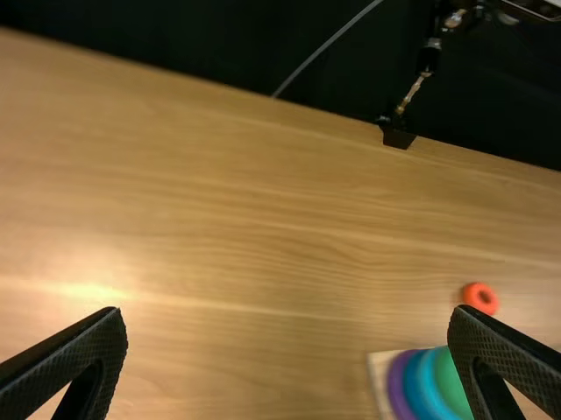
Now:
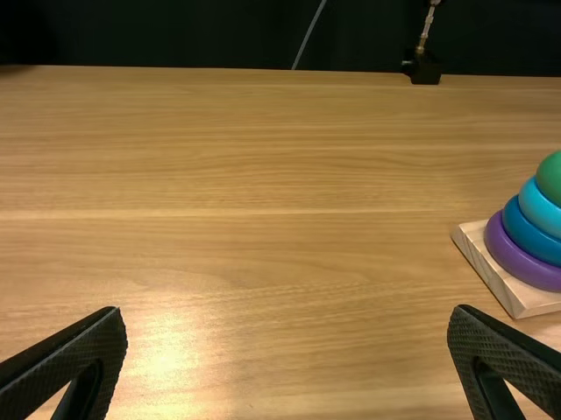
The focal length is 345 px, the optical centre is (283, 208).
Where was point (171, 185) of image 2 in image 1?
[121, 254]
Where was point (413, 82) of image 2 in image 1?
[384, 142]
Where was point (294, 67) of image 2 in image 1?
[276, 94]
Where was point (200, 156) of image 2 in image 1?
[156, 216]
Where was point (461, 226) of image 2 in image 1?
[371, 355]
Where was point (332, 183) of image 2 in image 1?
[276, 274]
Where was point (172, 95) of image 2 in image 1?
[138, 114]
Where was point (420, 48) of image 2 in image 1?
[400, 109]
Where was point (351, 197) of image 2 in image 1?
[290, 295]
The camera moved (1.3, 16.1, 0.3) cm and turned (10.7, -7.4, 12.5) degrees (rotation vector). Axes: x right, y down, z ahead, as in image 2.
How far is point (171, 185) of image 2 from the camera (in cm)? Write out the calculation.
Same point in image 1: (121, 254)
Lens distortion: small
Corrected for the turn = (121, 254) rotated by (-10.7, 7.4, -12.5) degrees = (186, 348)
Shift in y = 348 − 185 = 163 px
Pixels from centre = 348 − 208 = 140 px
Depth = (focal length × move down − pixels from centre × move ahead) / shift = (345 × 16.1 − 140 × 0.3) / 163 = (5554.5 − 42) / 163 = 5512.5 / 163 = 33.8 cm
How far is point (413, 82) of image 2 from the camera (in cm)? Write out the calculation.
Same point in image 1: (384, 142)
Lens distortion: small
Corrected for the turn = (384, 142) rotated by (-10.7, 7.4, -12.5) degrees = (421, 180)
Shift in y = 180 − 82 = 98 px
Pixels from centre = 180 − 208 = -28 px
Depth = (focal length × move down − pixels from centre × move ahead) / shift = (345 × 16.1 − (-28) × 0.3) / 98 = (5554.5 − (-8.4)) / 98 = 5562.9 / 98 = 56.8 cm
